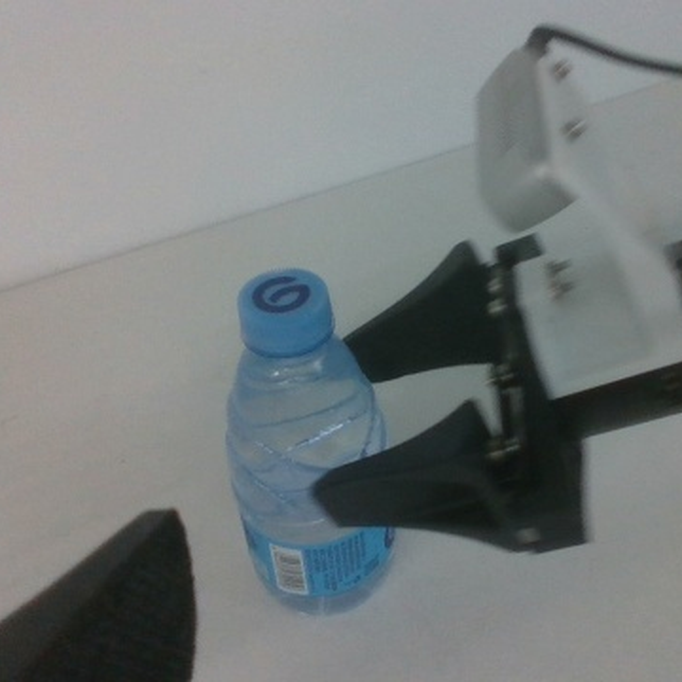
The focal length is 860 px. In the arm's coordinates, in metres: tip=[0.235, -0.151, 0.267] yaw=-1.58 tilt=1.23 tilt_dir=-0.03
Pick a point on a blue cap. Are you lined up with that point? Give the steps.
Blue cap: pixel (285, 304)
Spot straight below the gripper: below the picture
Offset right in the picture ≈ -0.051 m
Offset up in the picture ≈ 0.162 m
Picture right, in the arm's axes = (cos(yaw), sin(yaw)) = (cos(-1.58), sin(-1.58)) = (-0.009, -1.000)
Picture up, in the arm's axes = (-sin(yaw), cos(yaw)) = (1.000, -0.009)
Move = offset right * picture right + offset up * picture up = -0.051 * (-0.009, -1.000) + 0.162 * (1.000, -0.009) = (0.162, 0.050) m
Goal = tip + move = (0.235, -0.151) + (0.162, 0.050) = (0.397, -0.101) m
Length of the move = sqrt(0.162^2 + 0.050^2) = 0.170 m
Lined up (within 0.02 m)? 0.170 >= 0.02, so no
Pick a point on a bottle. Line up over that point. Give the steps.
Bottle: pixel (305, 419)
Spot straight below the gripper: below the picture
Offset right in the picture ≈ -0.046 m
Offset up in the picture ≈ 0.147 m
Picture right, in the arm's axes = (cos(yaw), sin(yaw)) = (cos(-1.58), sin(-1.58)) = (-0.009, -1.000)
Picture up, in the arm's axes = (-sin(yaw), cos(yaw)) = (1.000, -0.009)
Move = offset right * picture right + offset up * picture up = -0.046 * (-0.009, -1.000) + 0.147 * (1.000, -0.009) = (0.147, 0.045) m
Goal = tip + move = (0.235, -0.151) + (0.147, 0.045) = (0.382, -0.106) m
Length of the move = sqrt(0.147^2 + 0.045^2) = 0.154 m
Lined up already (within 0.02 m)? 0.154 >= 0.02, so no
